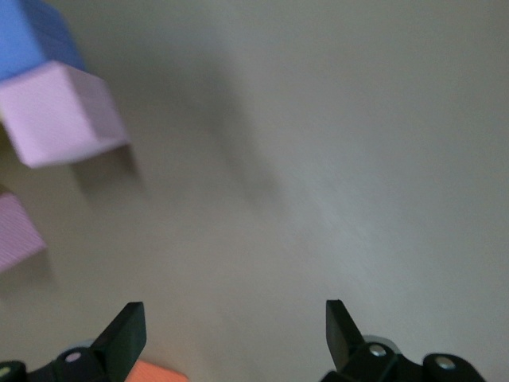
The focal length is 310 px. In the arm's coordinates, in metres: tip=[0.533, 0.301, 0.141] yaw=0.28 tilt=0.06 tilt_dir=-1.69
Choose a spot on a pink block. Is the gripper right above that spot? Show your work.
Pink block: at (59, 111)
Going straight down, the gripper lands at: (247, 227)
Gap right in the image ≈ -0.129 m
Gap up in the image ≈ 0.107 m
Image right, in the arm's axes = (cos(yaw), sin(yaw)) = (cos(0.28), sin(0.28)) = (0.961, 0.276)
Image up, in the arm's axes = (-sin(yaw), cos(yaw)) = (-0.276, 0.961)
Move = gap right · image right + gap up · image up = -0.129 · (0.961, 0.276) + 0.107 · (-0.276, 0.961) = (-0.154, 0.067) m
New position = tip + move = (0.533, 0.301) + (-0.154, 0.067) = (0.379, 0.368) m
Length of the move = √((-0.154)² + 0.067²) = 0.168 m
Lined up (within 0.02 m)? 0.168 ≥ 0.02, so no
